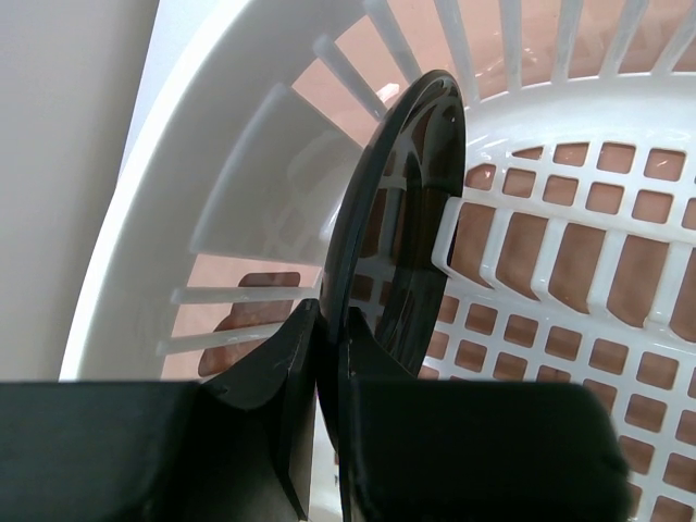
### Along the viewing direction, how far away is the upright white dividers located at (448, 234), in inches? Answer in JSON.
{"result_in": 8.1}

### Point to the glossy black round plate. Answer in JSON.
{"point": [402, 239]}

